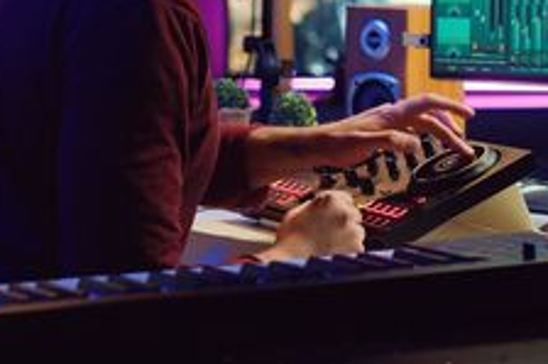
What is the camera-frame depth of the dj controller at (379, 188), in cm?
237.5
